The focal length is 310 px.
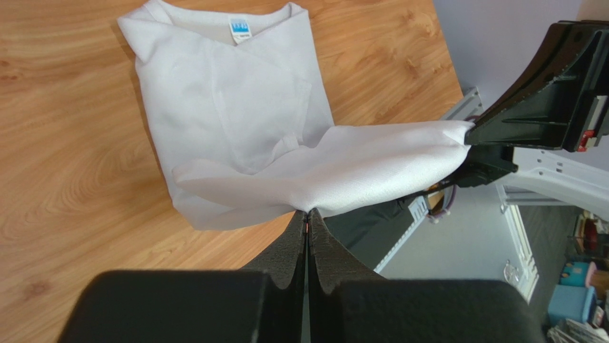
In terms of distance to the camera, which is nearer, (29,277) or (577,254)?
(29,277)

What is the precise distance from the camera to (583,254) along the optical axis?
12.627 feet

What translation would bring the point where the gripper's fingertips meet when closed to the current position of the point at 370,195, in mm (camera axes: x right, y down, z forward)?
(35, -8, 23)

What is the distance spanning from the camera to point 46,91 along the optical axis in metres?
0.252

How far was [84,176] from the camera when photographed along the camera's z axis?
0.264 m

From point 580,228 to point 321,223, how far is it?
5.367 meters

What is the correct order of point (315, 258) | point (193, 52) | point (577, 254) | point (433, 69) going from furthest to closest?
point (577, 254) > point (433, 69) > point (193, 52) > point (315, 258)

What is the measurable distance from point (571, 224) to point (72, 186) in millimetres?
5390

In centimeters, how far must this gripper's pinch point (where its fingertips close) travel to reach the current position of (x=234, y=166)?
21.2

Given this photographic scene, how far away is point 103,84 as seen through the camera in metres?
0.276

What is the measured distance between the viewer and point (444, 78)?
640 millimetres

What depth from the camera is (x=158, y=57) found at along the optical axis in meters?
0.302

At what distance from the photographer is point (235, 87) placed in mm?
352

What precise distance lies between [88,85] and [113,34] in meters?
0.054

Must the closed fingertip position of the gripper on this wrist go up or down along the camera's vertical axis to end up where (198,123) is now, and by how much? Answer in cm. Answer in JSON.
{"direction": "up", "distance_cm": 7.2}

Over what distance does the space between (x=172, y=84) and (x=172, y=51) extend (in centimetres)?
3.5

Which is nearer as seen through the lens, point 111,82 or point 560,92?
point 560,92

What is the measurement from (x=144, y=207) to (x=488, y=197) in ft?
2.357

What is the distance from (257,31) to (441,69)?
1.409 feet

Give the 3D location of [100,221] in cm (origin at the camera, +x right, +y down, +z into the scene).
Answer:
(-18.3, 4.1, 26.8)

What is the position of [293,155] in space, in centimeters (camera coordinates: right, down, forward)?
(-1.4, -1.8, 28.0)

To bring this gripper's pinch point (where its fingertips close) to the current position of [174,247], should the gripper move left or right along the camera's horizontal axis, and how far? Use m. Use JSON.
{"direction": "left", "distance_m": 0.132}

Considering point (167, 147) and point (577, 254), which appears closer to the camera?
point (167, 147)

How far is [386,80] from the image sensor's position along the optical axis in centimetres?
52.2

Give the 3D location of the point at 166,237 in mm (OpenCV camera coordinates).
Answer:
(-139, 61, 300)

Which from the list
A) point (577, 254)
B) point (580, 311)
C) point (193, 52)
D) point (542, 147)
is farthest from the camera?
point (577, 254)

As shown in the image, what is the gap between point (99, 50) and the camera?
276 millimetres
